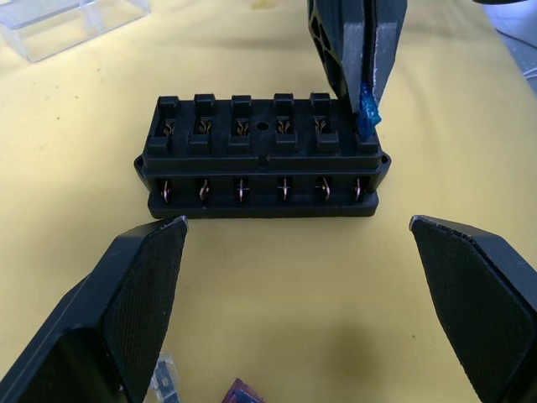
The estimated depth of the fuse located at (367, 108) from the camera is 12.1 centimeters.
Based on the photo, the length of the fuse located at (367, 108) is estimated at 1.8 centimeters.
